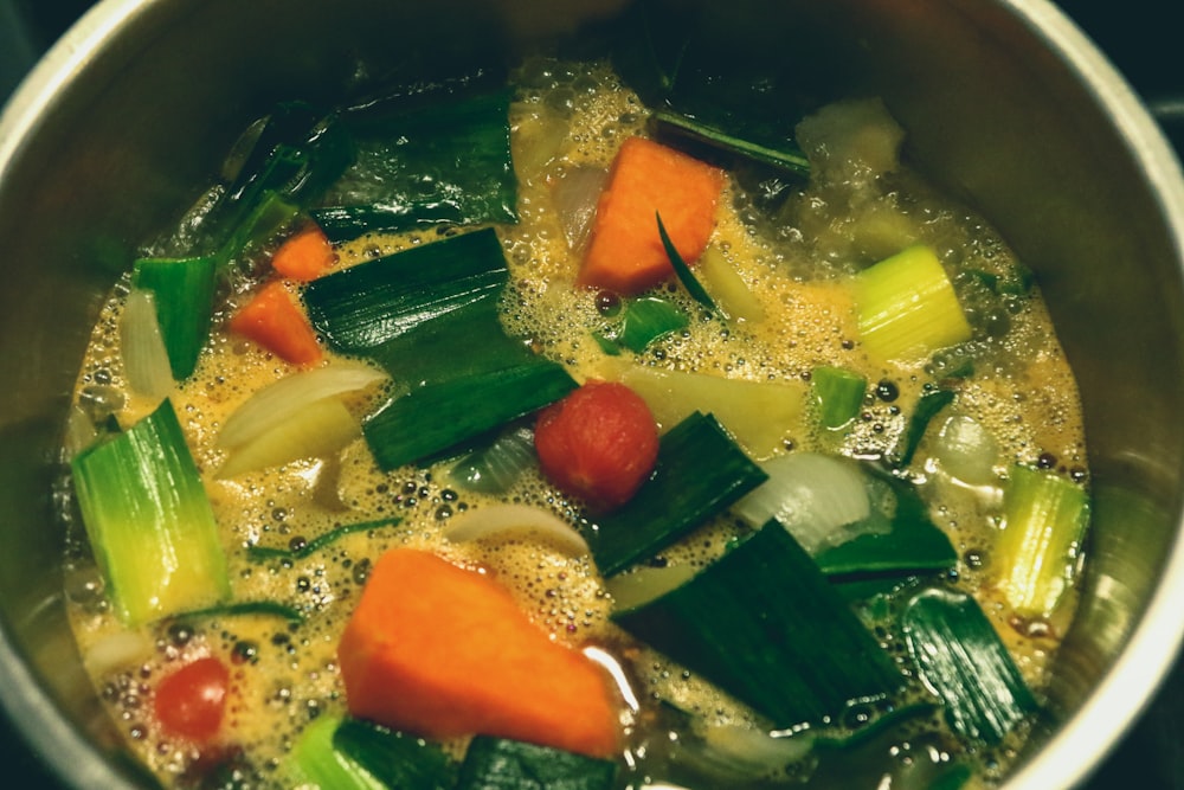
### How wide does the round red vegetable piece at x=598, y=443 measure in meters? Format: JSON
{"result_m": 0.026}

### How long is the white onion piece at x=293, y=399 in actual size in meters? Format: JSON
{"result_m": 0.036}

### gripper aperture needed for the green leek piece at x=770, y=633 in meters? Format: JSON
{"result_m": 0.033}

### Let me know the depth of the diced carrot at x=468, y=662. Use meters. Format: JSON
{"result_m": 0.308}

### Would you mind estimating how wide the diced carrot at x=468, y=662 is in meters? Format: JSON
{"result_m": 0.033}

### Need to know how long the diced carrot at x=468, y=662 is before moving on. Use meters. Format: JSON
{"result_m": 0.057}

